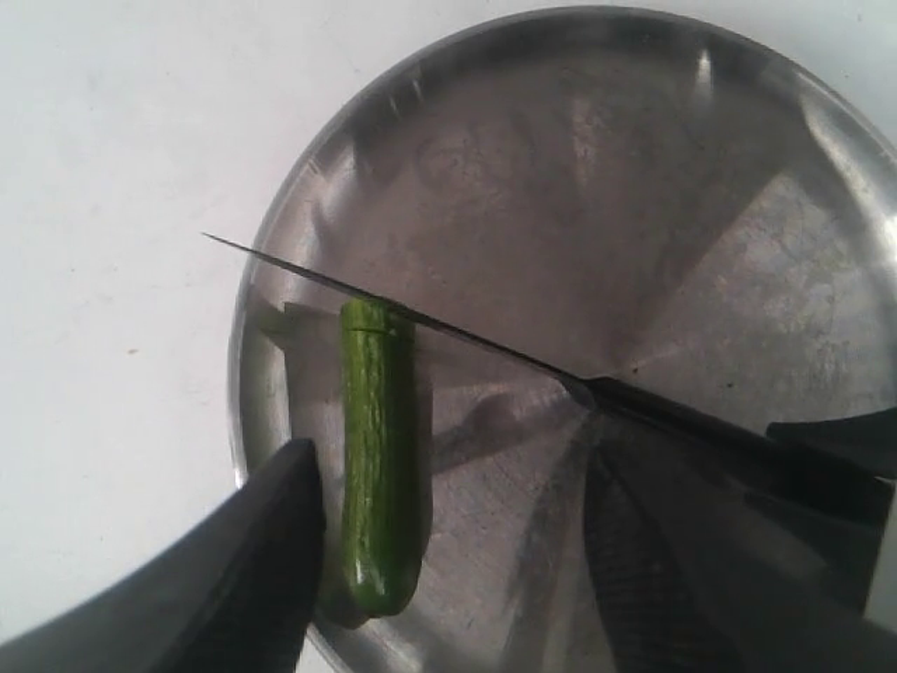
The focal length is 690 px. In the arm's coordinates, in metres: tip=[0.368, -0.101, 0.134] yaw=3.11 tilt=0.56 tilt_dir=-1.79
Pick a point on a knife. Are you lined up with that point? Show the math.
Knife: at (463, 335)
Where the gripper would land: (410, 464)
Error right in the picture ≈ 0.018 m
Error up in the picture ≈ 0.045 m
Picture right, in the arm's axes = (cos(yaw), sin(yaw)) = (cos(3.11), sin(3.11)) = (-1.000, 0.032)
Picture up, in the arm's axes = (-sin(yaw), cos(yaw)) = (-0.032, -1.000)
Move = error right · picture right + error up · picture up = 0.018 · (-1.000, 0.032) + 0.045 · (-0.032, -1.000) = (-0.019, -0.044) m
Goal = tip + move = (0.368, -0.101) + (-0.019, -0.044) = (0.349, -0.145) m
Length of the move = √((-0.019)² + (-0.044)²) = 0.048 m
Lined up (within 0.02 m)? 0.048 ≥ 0.02, so no
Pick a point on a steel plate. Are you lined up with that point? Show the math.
Steel plate: at (631, 196)
Where the gripper would land: (410, 464)
Error right in the picture ≈ 0.083 m
Error up in the picture ≈ 0.100 m
Picture right, in the arm's axes = (cos(yaw), sin(yaw)) = (cos(3.11), sin(3.11)) = (-1.000, 0.032)
Picture up, in the arm's axes = (-sin(yaw), cos(yaw)) = (-0.032, -1.000)
Move = error right · picture right + error up · picture up = 0.083 · (-1.000, 0.032) + 0.100 · (-0.032, -1.000) = (-0.086, -0.097) m
Goal = tip + move = (0.368, -0.101) + (-0.086, -0.097) = (0.282, -0.198) m
Length of the move = √((-0.086)² + (-0.097)²) = 0.130 m
Lined up (within 0.02 m)? 0.130 ≥ 0.02, so no
